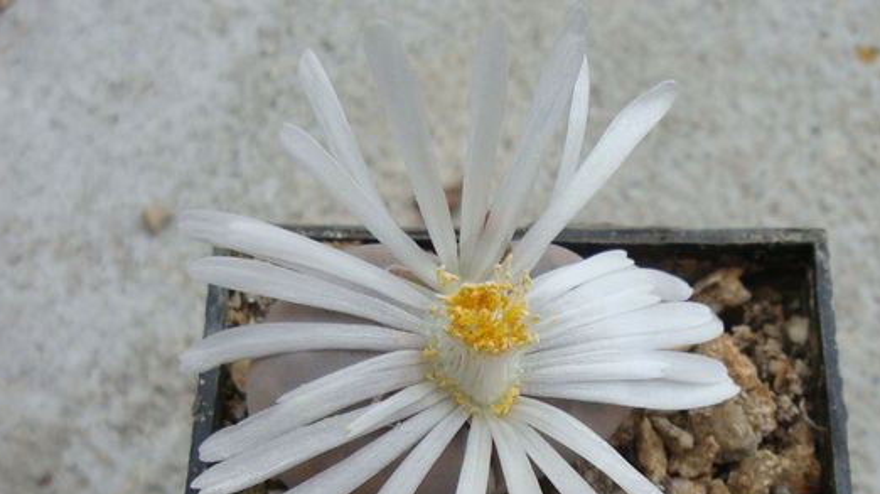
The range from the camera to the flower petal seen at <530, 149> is 162 mm.
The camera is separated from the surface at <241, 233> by 156 mm.
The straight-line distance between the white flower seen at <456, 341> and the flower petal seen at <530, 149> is 17 mm.
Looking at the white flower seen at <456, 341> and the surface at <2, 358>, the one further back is the surface at <2, 358>.
